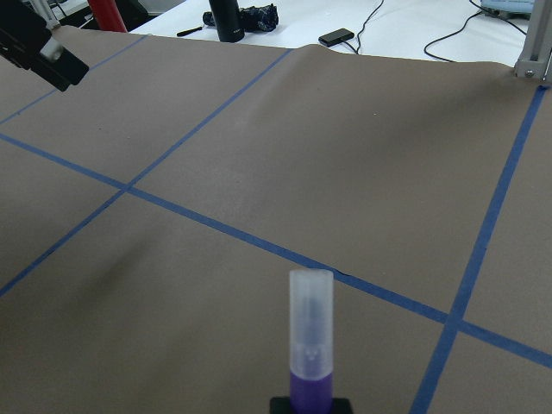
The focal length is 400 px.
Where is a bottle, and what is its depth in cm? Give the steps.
Position in the image: (227, 28)
Endpoints: (215, 23), (238, 16)
Apparent span = sqrt((238 - 215)**2 + (23 - 16)**2) = 24 px
Actual span ~ 6.3 cm
Depth = focal length * actual span / apparent span = 400 * 6.3 / 24 = 105.0 cm
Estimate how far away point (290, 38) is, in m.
1.02
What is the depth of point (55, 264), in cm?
43.5
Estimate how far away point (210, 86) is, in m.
0.67
